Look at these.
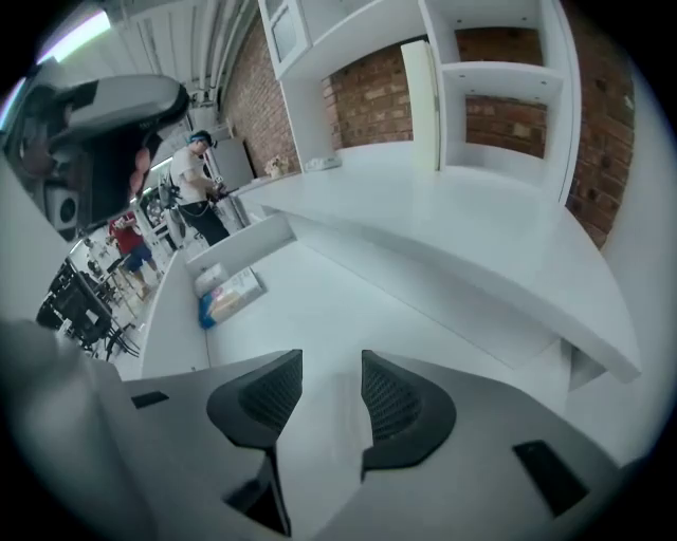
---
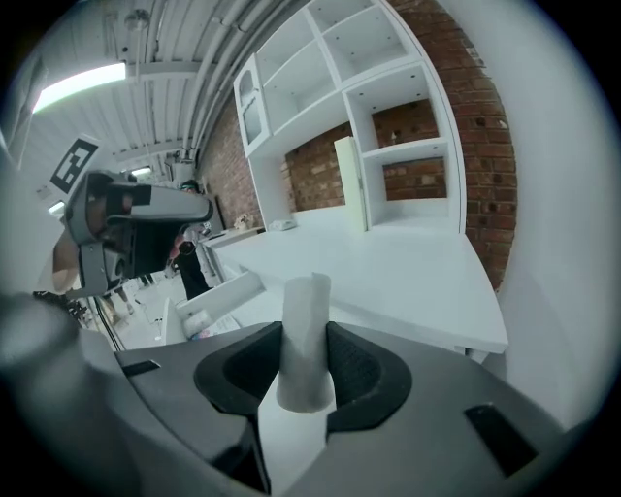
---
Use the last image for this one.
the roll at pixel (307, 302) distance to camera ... 9.9 cm
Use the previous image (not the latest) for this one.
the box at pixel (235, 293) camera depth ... 26.4 cm
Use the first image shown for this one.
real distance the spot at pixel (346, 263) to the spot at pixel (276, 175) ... 144.5 cm
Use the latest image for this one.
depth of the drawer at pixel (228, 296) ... 41.8 cm
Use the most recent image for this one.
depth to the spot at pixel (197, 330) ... 29.7 cm
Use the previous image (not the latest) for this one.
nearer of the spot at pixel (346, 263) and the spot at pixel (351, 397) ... The spot at pixel (351, 397)
